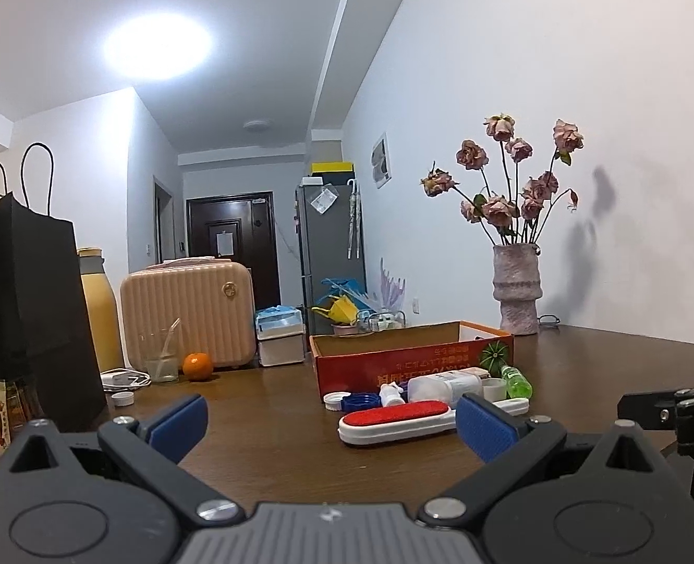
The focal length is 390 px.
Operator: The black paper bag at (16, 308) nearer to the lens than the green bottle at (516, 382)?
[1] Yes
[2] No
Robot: [1] Yes
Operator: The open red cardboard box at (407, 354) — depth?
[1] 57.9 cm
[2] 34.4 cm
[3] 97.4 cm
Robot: [1] 57.9 cm
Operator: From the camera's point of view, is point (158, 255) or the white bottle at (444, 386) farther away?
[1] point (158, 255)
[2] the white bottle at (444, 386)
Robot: [1] point (158, 255)
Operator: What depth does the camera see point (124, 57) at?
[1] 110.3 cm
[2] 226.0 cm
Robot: [2] 226.0 cm
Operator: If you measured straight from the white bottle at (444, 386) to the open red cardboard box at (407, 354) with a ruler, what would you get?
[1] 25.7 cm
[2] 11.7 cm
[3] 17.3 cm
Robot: [2] 11.7 cm
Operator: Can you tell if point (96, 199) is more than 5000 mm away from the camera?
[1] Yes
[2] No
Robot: [2] No
